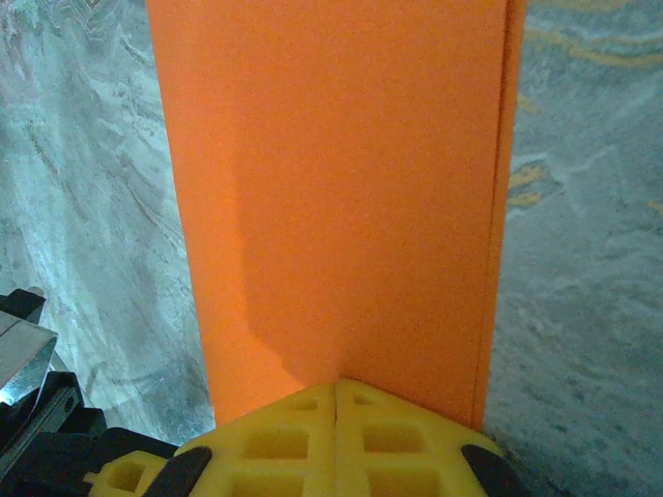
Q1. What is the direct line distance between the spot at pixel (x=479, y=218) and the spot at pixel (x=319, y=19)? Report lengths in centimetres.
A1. Approx. 4.7 centimetres.

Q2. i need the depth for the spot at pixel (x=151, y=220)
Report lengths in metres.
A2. Approx. 0.155 metres.

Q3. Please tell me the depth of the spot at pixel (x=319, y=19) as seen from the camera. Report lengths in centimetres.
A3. Approx. 7.4 centimetres.

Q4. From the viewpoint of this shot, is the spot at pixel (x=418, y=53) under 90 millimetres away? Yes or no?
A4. Yes.

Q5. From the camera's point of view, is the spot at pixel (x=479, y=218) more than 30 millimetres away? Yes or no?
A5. Yes.

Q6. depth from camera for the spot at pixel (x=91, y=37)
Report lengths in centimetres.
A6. Approx. 15.9 centimetres.

